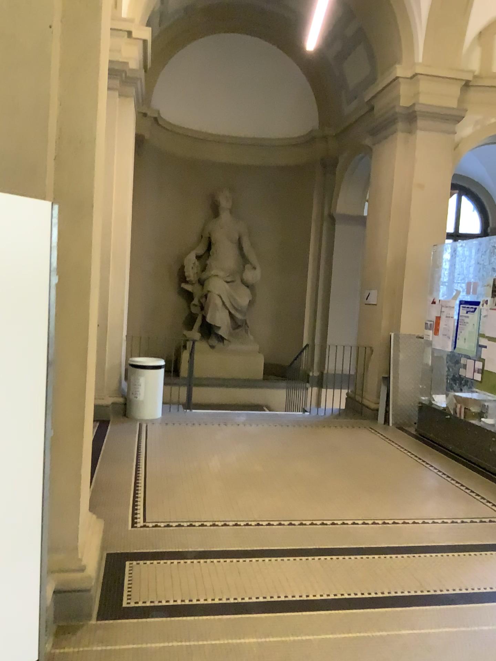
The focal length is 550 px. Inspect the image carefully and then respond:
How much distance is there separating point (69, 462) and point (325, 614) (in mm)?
1536

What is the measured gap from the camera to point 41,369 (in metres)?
2.05

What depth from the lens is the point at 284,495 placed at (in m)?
4.47

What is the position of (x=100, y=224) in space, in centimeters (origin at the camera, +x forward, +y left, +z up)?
(299, 79, 54)

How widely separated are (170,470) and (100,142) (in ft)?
10.2

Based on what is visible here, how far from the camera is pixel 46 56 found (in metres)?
2.40

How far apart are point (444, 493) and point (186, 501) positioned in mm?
2223

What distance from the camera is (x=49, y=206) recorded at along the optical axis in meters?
2.06

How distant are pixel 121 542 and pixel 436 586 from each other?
6.35 ft

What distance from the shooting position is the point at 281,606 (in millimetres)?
2906

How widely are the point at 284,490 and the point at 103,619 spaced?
84.5 inches

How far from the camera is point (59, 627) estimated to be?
8.43 ft

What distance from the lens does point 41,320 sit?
206 centimetres

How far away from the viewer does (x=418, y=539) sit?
381 cm

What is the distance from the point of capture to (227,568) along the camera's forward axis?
328 centimetres

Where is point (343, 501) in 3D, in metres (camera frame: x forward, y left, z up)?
(4.42, -0.77, -1.43)

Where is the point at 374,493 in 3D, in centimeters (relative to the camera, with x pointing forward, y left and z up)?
(463, -107, -143)

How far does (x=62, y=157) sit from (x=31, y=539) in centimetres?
166
